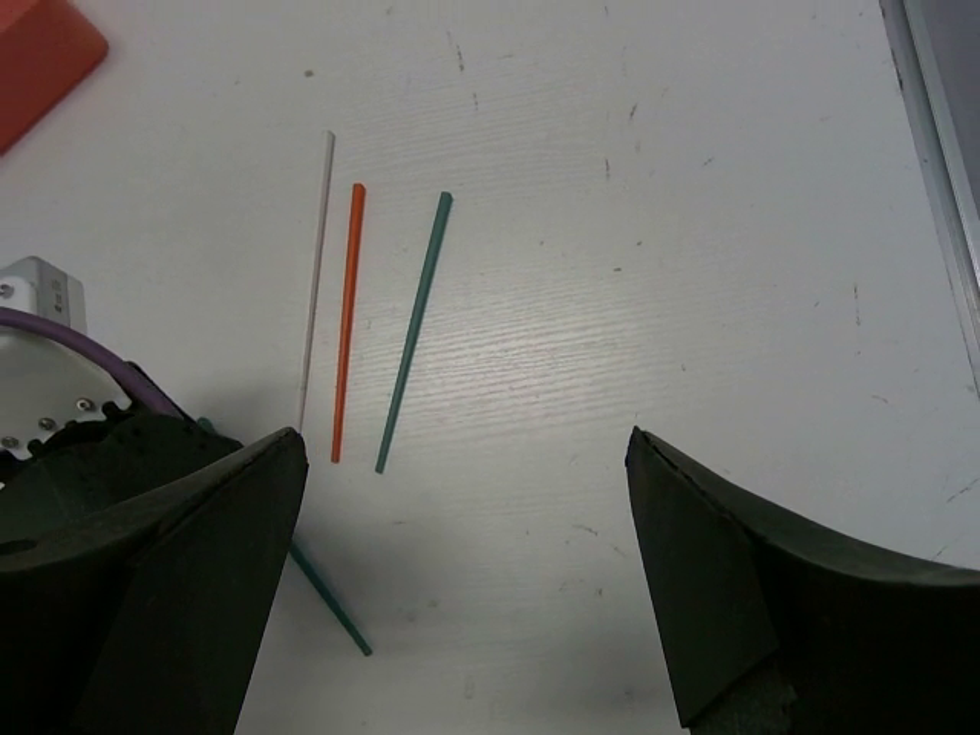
forward reach from fingertips to the slanted teal chopstick seen at (x=437, y=238)	23.9 centimetres
the slanted teal chopstick seen at (x=437, y=238) lateral position vs fingertips	3.0 centimetres left
the red chopstick seen at (x=359, y=195) ahead of fingertips along the gripper's pointing direction	27.3 centimetres
